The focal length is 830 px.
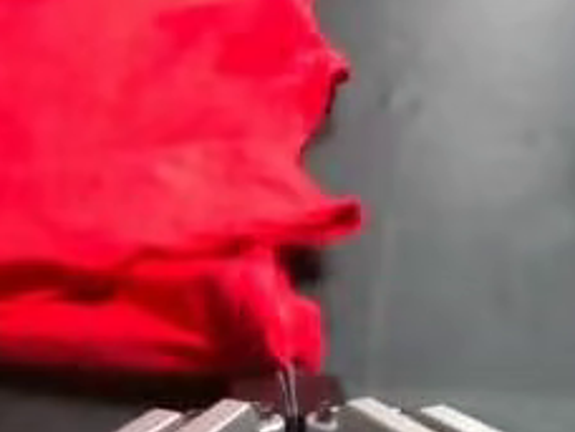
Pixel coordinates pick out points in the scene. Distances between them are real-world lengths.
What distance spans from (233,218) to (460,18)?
25.9cm

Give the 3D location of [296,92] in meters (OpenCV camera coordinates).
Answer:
(0.003, -0.055, 0.368)

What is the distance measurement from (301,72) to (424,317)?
0.476 feet

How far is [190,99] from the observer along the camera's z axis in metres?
0.37

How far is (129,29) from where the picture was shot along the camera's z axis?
1.415 feet

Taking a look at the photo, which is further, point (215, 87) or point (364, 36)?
point (364, 36)

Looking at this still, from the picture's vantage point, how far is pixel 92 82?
382 mm

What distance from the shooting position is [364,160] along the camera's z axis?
35.5 cm

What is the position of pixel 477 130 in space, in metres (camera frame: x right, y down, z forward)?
(0.086, -0.039, 0.380)

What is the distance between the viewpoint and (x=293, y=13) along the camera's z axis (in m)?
0.43

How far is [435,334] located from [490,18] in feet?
0.88

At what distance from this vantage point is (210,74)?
1.287 ft

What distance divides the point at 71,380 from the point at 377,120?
19.4 centimetres

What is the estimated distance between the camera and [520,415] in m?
0.25

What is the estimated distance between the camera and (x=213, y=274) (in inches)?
10.19

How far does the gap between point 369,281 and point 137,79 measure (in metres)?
0.16

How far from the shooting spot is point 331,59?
387 mm

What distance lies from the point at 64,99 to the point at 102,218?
0.11 m

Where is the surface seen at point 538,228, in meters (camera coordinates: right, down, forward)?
(0.095, 0.005, 0.321)
